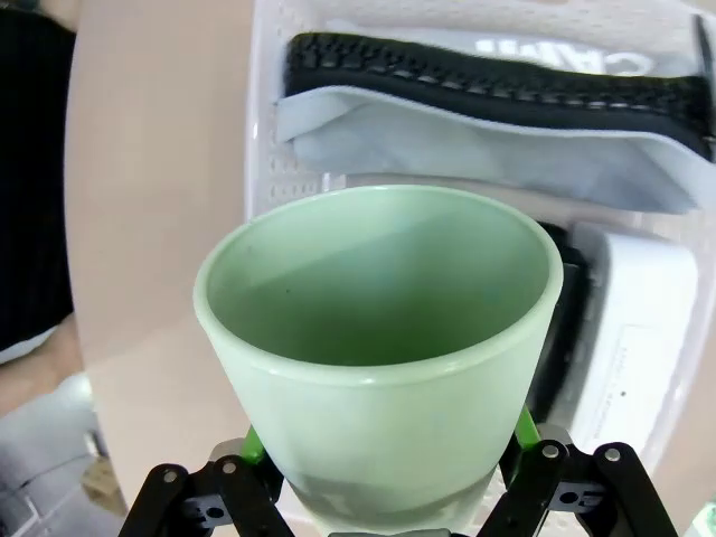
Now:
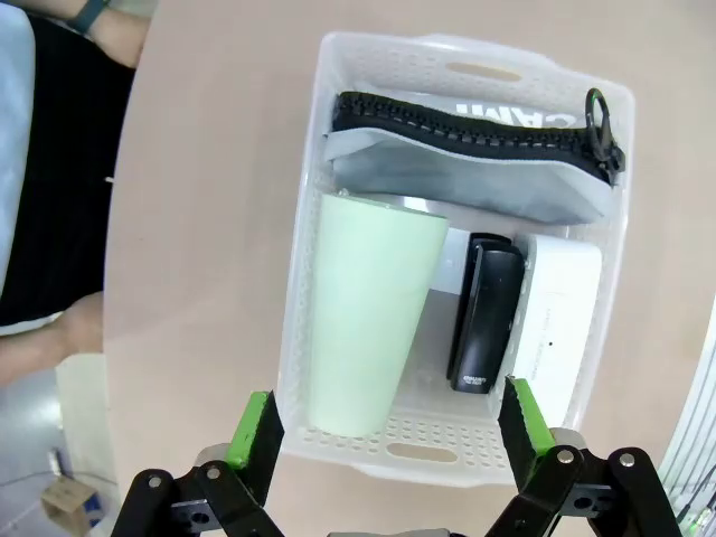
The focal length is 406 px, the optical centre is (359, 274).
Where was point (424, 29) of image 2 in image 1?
out of view
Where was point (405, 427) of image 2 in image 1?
hidden
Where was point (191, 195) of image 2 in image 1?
[149, 194]
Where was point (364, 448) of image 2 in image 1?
hidden
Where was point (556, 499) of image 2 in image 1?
on the gripper
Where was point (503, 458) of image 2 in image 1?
hidden
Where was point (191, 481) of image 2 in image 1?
on the gripper
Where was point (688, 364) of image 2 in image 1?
out of view
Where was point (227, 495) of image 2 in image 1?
on the gripper
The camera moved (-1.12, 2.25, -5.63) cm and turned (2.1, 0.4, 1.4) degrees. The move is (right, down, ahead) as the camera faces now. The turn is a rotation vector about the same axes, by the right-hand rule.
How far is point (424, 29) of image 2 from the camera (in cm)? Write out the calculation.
Same point in image 1: out of view, so can't triangulate
Depth: about 25.3 cm
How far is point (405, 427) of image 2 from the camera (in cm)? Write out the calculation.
Same point in image 1: hidden, so can't triangulate
Depth: about 28.6 cm
